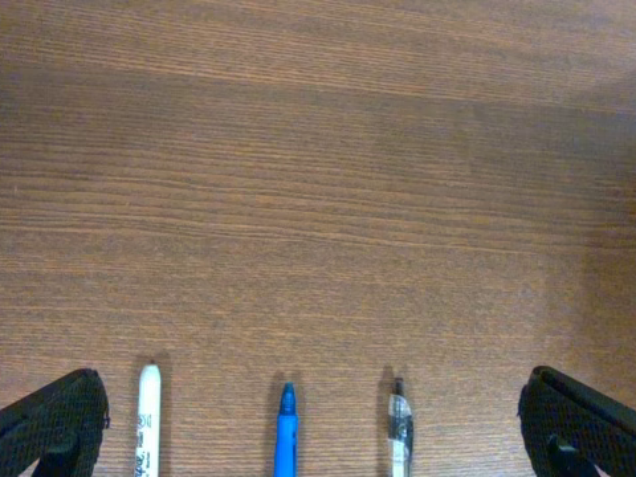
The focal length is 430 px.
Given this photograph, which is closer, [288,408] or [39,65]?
[288,408]

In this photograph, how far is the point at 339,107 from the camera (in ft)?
0.931

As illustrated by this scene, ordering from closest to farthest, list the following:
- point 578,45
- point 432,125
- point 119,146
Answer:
1. point 119,146
2. point 432,125
3. point 578,45

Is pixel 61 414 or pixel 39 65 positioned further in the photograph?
pixel 39 65

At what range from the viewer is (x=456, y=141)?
0.287 m

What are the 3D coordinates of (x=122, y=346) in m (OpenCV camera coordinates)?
(-0.109, 0.060, 0.240)

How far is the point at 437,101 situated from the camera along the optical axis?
292 millimetres

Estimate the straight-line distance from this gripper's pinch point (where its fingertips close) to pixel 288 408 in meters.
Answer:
0.151

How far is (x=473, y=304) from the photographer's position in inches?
10.44

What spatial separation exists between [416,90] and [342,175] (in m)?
0.082

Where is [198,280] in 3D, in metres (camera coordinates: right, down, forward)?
(-0.070, 0.024, 0.252)

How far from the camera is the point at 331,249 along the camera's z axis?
10.37 inches

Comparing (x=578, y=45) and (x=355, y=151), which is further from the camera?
(x=578, y=45)

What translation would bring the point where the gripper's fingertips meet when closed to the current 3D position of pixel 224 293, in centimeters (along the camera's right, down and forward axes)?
(-5.4, -0.2, 15.7)

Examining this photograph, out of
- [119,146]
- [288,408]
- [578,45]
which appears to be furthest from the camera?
[578,45]

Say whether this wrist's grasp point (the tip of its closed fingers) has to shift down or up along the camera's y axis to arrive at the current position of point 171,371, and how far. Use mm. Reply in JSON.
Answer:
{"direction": "down", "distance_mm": 40}

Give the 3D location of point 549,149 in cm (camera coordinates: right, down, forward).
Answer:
(15.9, -6.2, 29.3)

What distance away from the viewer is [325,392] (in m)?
0.246

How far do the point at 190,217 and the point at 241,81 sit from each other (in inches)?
3.81

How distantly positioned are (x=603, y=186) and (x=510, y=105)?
8.4cm

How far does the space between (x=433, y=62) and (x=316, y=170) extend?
11.7cm

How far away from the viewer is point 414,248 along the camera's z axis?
269mm

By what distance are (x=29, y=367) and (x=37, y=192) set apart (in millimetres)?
100

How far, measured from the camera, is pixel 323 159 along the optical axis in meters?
0.275

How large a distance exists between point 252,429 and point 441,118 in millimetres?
229

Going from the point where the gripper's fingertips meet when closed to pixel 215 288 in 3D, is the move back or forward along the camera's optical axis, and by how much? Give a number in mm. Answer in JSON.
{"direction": "forward", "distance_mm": 157}

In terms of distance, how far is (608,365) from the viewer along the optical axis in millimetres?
266
